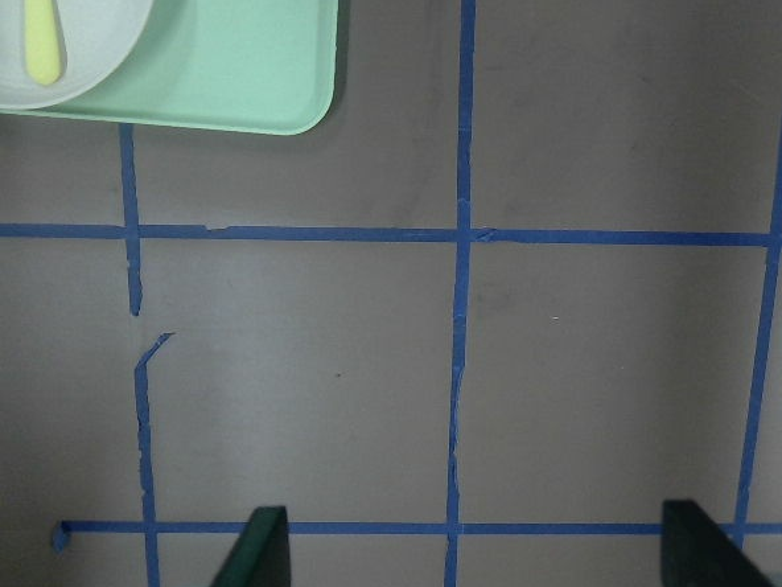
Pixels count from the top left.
Prompt: For the quickest grab of the plate seen at (x=103, y=11), should the gripper parked at the right or left edge of the picture be used?
1) right
2) left
Response: 2)

Prompt: If every pixel's y were replaced by height minus y, which side would the plate seen at (x=103, y=11) land on, left or right?
1) right
2) left
Response: 2)

